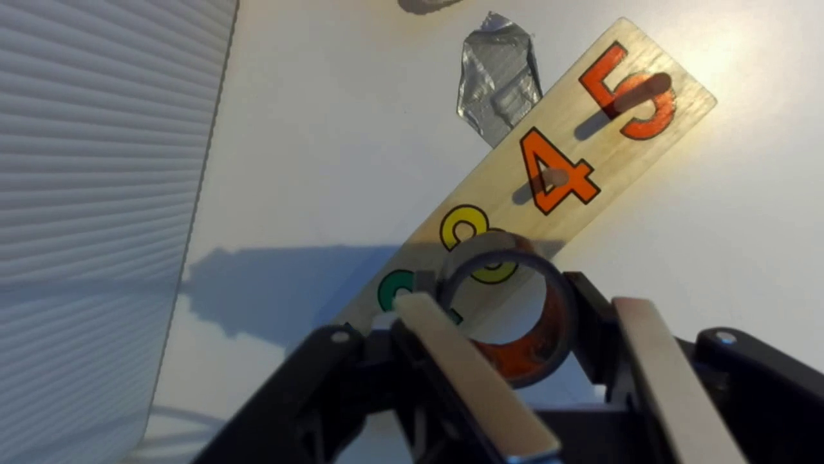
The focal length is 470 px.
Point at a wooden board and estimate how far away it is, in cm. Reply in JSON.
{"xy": [596, 144], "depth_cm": 20.8}
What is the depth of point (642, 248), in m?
0.216
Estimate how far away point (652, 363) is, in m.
0.100
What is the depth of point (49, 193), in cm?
17.3
